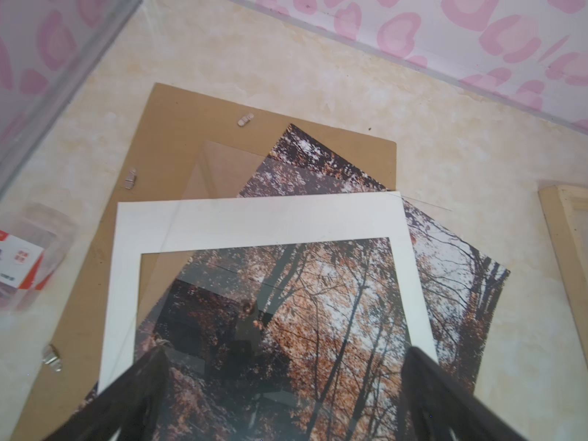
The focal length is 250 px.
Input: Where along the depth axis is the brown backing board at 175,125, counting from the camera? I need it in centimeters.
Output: around 27.9 centimeters
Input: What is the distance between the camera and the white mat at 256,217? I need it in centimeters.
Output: around 26.3 centimeters
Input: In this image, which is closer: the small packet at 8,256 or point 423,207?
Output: the small packet at 8,256
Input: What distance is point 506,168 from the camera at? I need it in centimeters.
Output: around 34.6 centimeters
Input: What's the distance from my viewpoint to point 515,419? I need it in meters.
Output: around 0.250 meters
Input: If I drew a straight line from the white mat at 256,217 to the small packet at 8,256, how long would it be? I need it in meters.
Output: around 0.207 meters
